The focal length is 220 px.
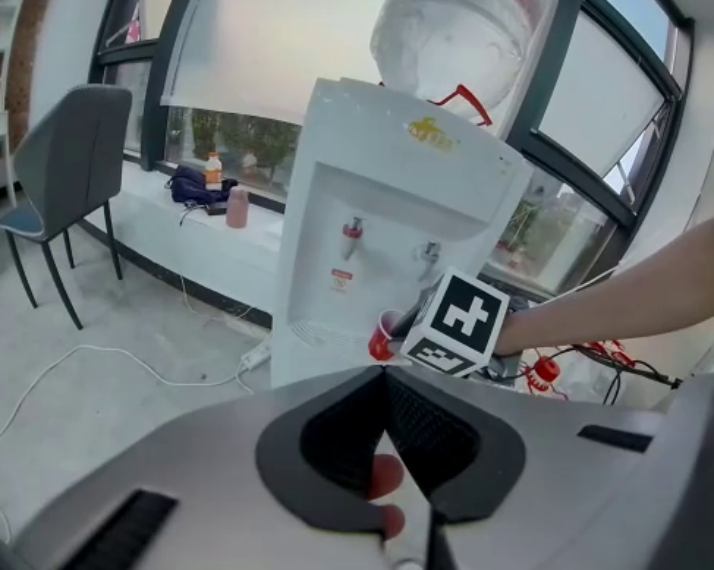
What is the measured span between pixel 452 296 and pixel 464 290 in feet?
0.040

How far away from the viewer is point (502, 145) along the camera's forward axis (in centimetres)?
19.4

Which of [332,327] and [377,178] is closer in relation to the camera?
[377,178]

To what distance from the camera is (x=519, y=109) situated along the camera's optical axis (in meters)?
0.509

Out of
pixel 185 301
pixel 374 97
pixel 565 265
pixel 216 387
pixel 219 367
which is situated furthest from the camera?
pixel 565 265

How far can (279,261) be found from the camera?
0.322 meters

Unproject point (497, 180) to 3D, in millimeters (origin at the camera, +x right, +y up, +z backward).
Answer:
(170, 125, -217)

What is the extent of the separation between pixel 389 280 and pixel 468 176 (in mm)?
195

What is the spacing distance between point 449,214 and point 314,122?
202mm

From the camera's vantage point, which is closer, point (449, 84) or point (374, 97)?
point (374, 97)

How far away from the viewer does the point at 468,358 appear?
15.9 cm

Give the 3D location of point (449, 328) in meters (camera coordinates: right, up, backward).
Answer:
(0.072, -0.036, -0.165)

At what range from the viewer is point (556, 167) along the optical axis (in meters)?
0.607

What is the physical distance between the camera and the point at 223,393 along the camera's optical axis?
2.200 ft

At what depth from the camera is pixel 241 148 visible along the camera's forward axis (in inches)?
35.41

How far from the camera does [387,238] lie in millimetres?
314

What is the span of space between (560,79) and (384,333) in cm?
124.7

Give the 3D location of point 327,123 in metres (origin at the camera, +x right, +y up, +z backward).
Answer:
(-0.038, 0.176, -0.208)

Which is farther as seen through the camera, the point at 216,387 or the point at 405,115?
the point at 216,387

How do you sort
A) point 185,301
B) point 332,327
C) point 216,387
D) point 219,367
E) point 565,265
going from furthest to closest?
point 565,265
point 185,301
point 219,367
point 216,387
point 332,327

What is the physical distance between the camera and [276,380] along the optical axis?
519 millimetres

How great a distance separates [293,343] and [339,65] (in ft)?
3.171

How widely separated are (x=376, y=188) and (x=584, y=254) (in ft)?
4.862
